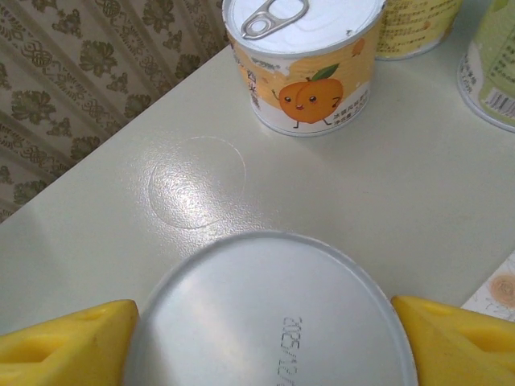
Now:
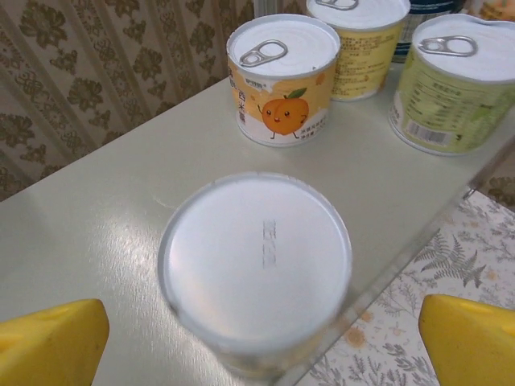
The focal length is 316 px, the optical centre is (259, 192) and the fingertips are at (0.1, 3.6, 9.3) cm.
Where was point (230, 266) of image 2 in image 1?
out of view
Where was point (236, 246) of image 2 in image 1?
[242, 359]
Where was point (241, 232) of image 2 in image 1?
[250, 334]
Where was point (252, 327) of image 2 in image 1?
out of view
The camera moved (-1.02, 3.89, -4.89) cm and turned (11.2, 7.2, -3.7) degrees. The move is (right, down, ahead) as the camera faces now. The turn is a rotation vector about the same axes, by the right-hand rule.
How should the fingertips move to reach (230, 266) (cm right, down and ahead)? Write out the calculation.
In image 1: out of view, so can't triangulate
Depth by eye: about 11.9 cm
Right of the camera = (x - centre x) * depth / focal length = (230 - 259) * 11.9 / 316 = -1.1 cm
Down from the camera = (y - centre y) * depth / focal length = (266 - 192) * 11.9 / 316 = 2.8 cm
From the fingertips = (right, down, depth) - fingertips = (-1.1, 2.8, 11.9) - (0.1, 3.6, 9.3) = (-1.2, -0.8, 2.6) cm
Would the fingertips close on that exact spot? no
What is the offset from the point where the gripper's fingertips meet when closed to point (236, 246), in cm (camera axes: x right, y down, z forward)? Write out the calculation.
In image 1: (242, 359)
Lens distortion: small
Without the rotation = (242, 359) rotated by (-11.2, -7.2, 3.7) degrees = (182, 450)
Parallax in y = 450 - 246 = 204 px
Pixels from centre = 450 - 192 = 258 px
Depth = (focal length * move down - pixels from centre * move ahead) / parallax = (316 * 3.89 - 258 * (-4.89)) / 204 = (1229.24 - (-1261.62)) / 204 = 2490.86 / 204 = 12.2 cm
Right of the camera = (x - centre x) * depth / focal length = (236 - 259) * 12.2 / 316 = -0.9 cm
Down from the camera = (y - centre y) * depth / focal length = (246 - 192) * 12.2 / 316 = 2.1 cm
From the fingertips = (right, down, depth) - fingertips = (-0.9, 2.1, 12.2) - (0.1, 3.6, 9.3) = (-1.0, -1.5, 2.9) cm
Would the fingertips close on that exact spot? no
